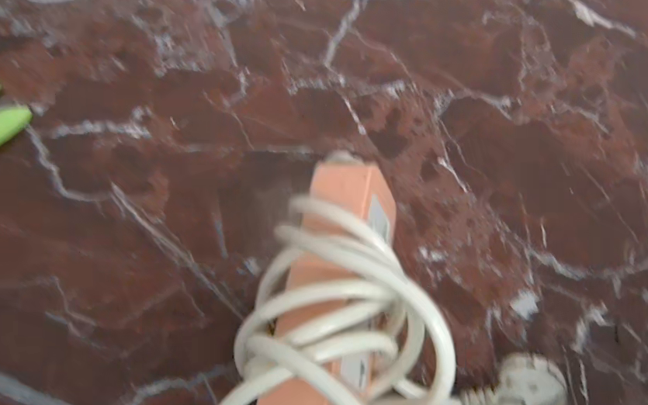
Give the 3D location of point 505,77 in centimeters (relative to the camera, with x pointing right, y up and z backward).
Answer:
(14.7, 9.7, -42.1)

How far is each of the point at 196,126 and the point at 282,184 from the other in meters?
0.06

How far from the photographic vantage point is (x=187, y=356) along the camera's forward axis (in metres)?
0.27

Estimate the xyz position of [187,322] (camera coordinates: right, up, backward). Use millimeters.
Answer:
(-72, -58, -280)

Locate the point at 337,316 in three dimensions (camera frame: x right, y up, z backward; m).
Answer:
(0.006, -0.045, -0.232)

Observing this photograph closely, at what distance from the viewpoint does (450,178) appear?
36.4cm

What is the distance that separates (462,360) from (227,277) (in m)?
0.14

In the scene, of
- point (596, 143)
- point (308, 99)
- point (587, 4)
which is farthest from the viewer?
point (587, 4)

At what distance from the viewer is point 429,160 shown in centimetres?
36.6

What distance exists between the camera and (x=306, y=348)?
22.5 centimetres

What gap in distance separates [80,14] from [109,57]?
0.04 metres

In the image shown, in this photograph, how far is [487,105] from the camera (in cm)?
40.2

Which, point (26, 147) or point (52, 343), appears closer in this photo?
point (52, 343)

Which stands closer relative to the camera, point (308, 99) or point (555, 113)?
point (308, 99)

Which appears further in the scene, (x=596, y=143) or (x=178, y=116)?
(x=596, y=143)

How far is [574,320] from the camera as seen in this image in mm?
344

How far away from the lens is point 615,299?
1.179 feet

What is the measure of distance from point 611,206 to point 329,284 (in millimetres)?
261

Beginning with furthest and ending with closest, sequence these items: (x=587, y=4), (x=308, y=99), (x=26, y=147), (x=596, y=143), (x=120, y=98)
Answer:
(x=587, y=4), (x=596, y=143), (x=308, y=99), (x=120, y=98), (x=26, y=147)

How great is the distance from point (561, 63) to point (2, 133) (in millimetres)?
424

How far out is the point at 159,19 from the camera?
35.3 centimetres

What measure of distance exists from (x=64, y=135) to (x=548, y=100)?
0.36m

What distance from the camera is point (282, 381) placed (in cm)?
22.2
